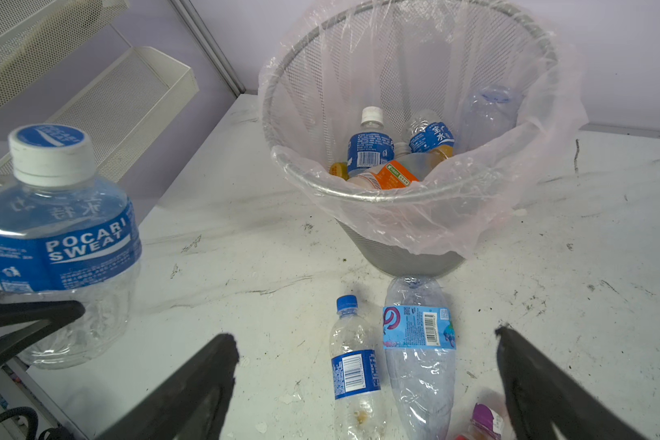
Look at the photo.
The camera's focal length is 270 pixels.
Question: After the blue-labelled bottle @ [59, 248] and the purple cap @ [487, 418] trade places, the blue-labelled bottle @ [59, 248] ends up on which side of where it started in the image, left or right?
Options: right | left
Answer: right

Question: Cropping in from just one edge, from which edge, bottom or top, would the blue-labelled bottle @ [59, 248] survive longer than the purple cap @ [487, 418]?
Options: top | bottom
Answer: bottom

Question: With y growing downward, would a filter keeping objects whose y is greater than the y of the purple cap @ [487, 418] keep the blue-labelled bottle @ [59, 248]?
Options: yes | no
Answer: no

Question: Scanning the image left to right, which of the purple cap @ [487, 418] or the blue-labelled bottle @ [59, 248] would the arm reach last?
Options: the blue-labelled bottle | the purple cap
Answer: the purple cap

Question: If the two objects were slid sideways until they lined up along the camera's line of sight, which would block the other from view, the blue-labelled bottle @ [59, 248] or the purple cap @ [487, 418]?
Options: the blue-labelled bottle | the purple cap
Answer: the blue-labelled bottle

